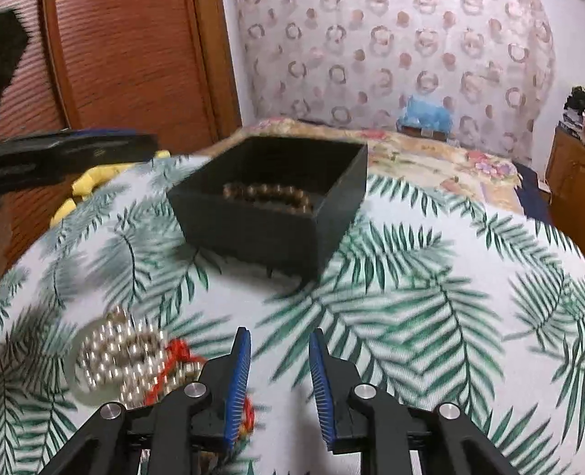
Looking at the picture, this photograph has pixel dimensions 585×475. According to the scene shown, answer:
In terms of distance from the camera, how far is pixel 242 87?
7.096 ft

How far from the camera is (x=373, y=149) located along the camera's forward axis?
1142mm

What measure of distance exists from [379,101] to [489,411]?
2063 mm

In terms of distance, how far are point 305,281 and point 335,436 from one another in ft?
0.451

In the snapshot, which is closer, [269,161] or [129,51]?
[269,161]

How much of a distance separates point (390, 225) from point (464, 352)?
0.129 metres

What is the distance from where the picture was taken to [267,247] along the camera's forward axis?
19.2cm

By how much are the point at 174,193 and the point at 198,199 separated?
0.027 metres

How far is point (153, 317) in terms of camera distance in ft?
0.590

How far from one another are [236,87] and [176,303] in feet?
8.031

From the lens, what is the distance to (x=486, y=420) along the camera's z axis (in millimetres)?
100

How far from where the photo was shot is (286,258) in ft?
0.624

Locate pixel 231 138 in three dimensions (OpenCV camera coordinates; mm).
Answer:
(-292, -495, 1304)

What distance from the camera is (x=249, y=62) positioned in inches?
78.30

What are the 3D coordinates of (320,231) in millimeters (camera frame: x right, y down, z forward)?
(17, -4, 170)

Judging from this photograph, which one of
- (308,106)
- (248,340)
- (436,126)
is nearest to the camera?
(248,340)

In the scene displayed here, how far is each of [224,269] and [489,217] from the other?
0.856 feet

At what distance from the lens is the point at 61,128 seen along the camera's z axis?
672 millimetres

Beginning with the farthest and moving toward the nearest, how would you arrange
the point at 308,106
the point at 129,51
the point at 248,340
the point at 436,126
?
the point at 308,106
the point at 436,126
the point at 129,51
the point at 248,340

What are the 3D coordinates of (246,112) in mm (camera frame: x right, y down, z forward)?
(-395, -1128, 2303)

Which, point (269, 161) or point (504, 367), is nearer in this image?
point (504, 367)

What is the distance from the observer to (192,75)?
3.703 ft

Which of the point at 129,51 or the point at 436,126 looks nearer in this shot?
the point at 129,51
